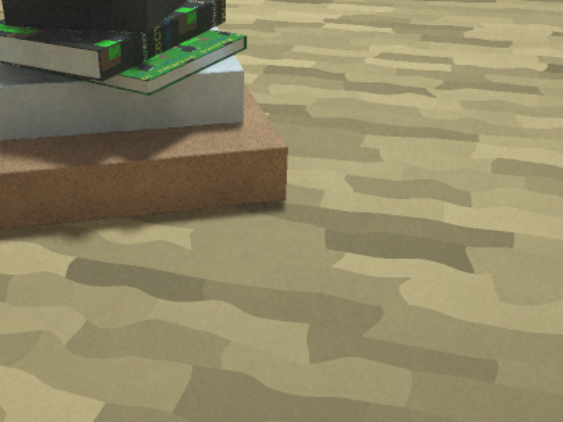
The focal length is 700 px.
depth of the box located at (104, 12)
[A] 51 centimeters
[B] 25 centimeters
[A]
distance from camera to the point at (195, 209)?
[A] 135 centimeters
[B] 53 centimeters
[C] 33 centimeters
[D] 85 centimeters
[B]
Q: distance between the box located at (104, 12) and the point at (215, 132)?
[A] 12 centimeters
[B] 2 centimeters
[C] 7 centimeters
[D] 4 centimeters
[A]
How far back from the lens is the point at (130, 82)?
[A] 50 centimeters
[B] 26 centimeters
[A]
What is the distance between the camera and the point at (85, 12)?
[A] 51 centimeters
[B] 84 centimeters
[C] 138 centimeters
[A]
How far back from the lens is the point at (112, 98)?
[A] 77 centimeters
[B] 25 centimeters
[C] 37 centimeters
[D] 53 centimeters
[D]
